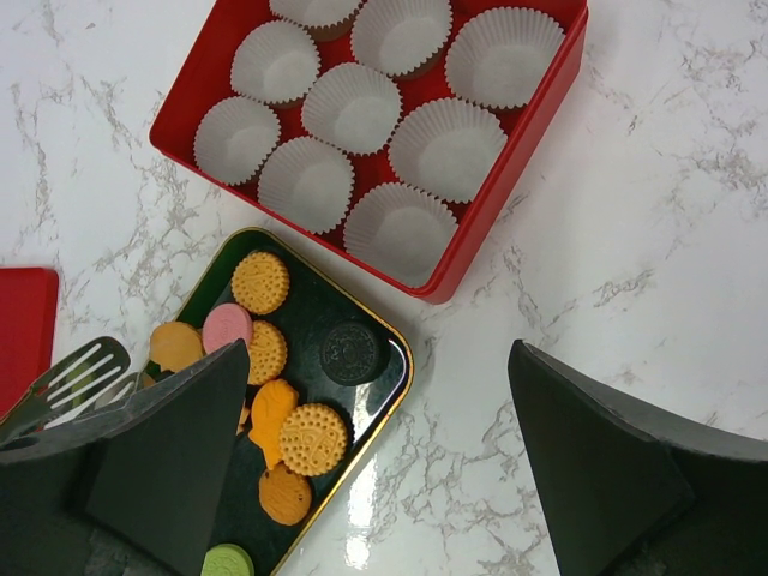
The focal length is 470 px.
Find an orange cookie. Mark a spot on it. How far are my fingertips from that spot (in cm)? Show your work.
Where the fingertips would meet: at (375, 354), depth ≈ 14.9 cm
Orange cookie: at (174, 342), depth ≈ 35.6 cm
Ahead = object depth - fingertip depth = 35.6 - 14.9 = 20.7 cm
Right of the fingertips ≈ -15.6 cm
Down from the fingertips ≈ 2.0 cm
Straight-line distance = sqrt(ahead^2 + right^2 + down^2) = sqrt(20.7^2 + (-15.6)^2 + 2.0^2) = 26.0 cm
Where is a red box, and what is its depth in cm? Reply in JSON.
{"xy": [201, 84], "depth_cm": 36.0}
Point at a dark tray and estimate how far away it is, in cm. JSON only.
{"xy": [316, 305], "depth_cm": 35.1}
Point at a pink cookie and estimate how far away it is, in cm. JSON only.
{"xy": [228, 324], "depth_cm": 35.2}
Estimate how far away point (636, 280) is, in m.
0.291
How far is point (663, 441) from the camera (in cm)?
7.1
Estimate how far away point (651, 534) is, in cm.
7.1
